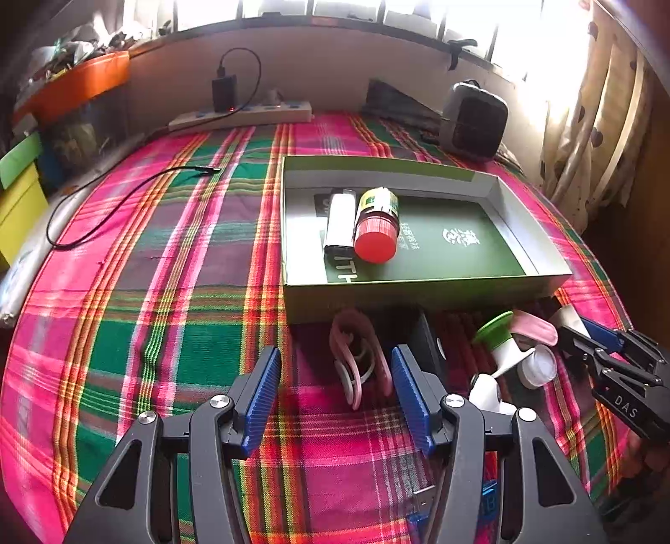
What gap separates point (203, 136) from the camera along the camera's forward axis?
32.4cm

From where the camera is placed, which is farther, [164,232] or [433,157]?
[433,157]

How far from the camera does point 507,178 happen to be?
35.5 cm

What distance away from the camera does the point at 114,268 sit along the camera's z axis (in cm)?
15.3

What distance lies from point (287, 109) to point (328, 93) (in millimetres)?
137

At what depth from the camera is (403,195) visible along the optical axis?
0.24 metres

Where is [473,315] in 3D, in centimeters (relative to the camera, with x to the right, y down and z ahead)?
(9.7, 2.2, 16.1)

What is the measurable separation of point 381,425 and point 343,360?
0.129 ft

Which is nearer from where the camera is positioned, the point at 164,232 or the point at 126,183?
the point at 164,232

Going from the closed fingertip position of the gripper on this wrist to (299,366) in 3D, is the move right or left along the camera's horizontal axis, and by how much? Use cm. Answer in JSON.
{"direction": "left", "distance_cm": 1.8}

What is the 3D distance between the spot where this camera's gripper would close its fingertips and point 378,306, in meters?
0.03

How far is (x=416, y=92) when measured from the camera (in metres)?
0.42

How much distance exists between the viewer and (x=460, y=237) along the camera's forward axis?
0.21 m

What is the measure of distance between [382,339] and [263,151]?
0.27 metres

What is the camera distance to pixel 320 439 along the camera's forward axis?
0.11m

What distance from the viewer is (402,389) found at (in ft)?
0.31

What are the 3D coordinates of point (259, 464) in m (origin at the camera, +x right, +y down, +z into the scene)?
(-0.035, 0.084, 0.096)

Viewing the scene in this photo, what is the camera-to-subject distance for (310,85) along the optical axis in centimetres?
40.3

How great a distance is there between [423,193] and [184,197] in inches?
9.55

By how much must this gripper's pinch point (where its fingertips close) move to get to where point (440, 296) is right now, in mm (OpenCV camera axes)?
(62, -28, 10)

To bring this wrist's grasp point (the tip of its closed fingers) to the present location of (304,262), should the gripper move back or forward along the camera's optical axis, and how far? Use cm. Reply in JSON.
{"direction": "forward", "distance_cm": 4.1}

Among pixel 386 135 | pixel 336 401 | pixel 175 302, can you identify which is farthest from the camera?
pixel 386 135

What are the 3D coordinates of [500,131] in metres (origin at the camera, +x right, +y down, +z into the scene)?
(0.282, -0.261, 0.313)

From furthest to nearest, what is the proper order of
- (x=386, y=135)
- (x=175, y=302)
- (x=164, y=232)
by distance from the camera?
(x=386, y=135) → (x=164, y=232) → (x=175, y=302)

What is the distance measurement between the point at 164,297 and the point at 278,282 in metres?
0.08

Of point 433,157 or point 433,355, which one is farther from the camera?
point 433,157

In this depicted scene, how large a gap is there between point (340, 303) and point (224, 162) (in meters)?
0.24
